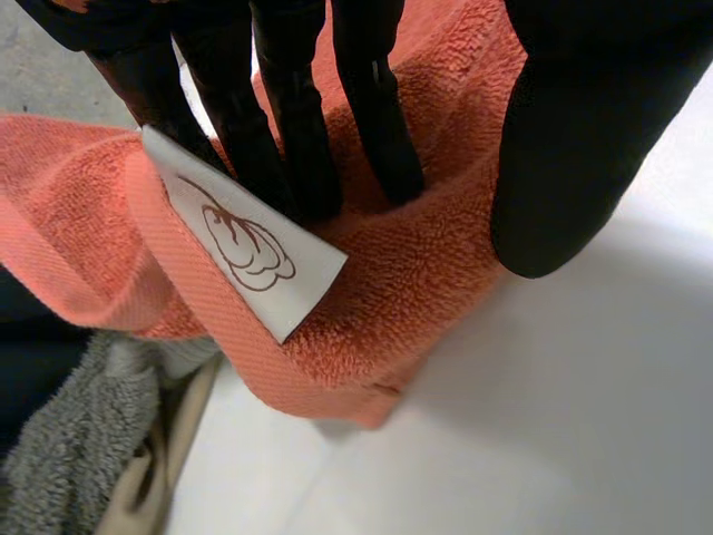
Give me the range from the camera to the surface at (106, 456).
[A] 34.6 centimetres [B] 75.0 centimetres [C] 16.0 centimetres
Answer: C
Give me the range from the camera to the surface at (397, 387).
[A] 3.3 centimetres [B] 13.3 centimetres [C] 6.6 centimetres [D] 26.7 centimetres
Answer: B
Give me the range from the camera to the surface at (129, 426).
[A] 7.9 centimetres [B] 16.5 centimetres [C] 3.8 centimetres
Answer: B
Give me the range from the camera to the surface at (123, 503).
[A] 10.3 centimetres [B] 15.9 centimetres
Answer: B
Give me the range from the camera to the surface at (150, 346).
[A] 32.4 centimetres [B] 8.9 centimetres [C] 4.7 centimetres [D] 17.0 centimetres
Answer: D
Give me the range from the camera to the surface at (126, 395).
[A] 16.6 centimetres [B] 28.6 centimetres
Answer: A
